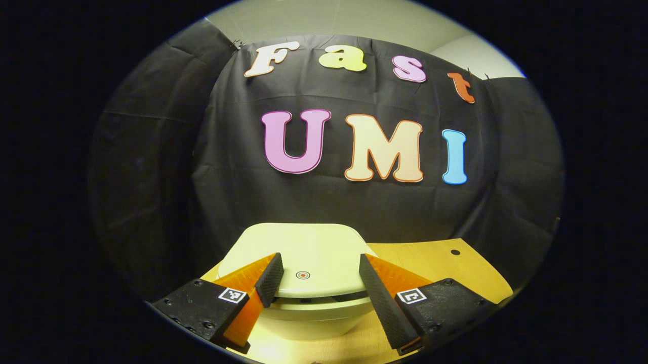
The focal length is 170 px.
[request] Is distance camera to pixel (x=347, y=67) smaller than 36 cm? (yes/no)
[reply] no
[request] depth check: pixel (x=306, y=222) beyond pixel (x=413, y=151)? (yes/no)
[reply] yes
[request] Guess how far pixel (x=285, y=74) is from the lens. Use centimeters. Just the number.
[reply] 55.5
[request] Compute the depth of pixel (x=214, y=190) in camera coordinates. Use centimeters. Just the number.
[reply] 67.1
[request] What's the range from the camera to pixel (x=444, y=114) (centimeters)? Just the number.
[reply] 53.4
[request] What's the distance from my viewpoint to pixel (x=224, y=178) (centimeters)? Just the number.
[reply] 67.9
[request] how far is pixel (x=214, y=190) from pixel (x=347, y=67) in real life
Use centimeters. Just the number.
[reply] 91.7
